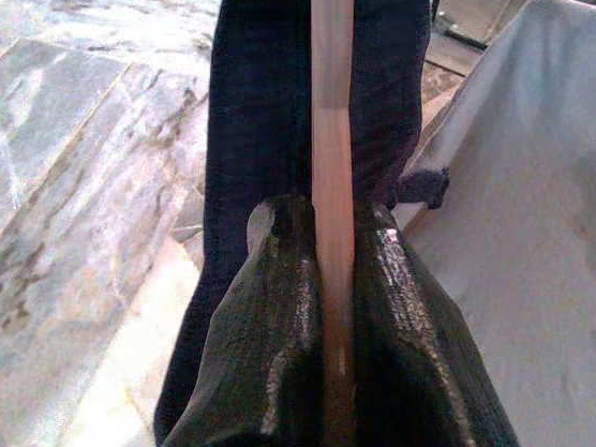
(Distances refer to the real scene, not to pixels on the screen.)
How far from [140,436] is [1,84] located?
35.71 inches

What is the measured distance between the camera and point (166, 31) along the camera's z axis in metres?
1.210

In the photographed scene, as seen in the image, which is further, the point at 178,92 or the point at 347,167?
the point at 178,92

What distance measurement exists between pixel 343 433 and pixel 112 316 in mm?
849

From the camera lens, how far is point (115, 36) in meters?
1.186

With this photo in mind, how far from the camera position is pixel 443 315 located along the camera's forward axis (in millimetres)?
61

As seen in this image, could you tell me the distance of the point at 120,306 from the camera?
32.90 inches

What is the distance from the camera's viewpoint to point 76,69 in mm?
1120

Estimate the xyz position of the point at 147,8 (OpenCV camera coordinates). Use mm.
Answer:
(-438, -626, 1254)

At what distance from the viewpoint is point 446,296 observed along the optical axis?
6.6 centimetres

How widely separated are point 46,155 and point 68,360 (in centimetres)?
46.9

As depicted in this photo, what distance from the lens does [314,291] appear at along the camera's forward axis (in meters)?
0.066

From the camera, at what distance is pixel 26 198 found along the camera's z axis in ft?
3.057

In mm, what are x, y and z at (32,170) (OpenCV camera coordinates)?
(-580, -115, 966)

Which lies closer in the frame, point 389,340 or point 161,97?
point 389,340

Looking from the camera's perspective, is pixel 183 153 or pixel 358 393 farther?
pixel 183 153

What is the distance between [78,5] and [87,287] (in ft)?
2.864
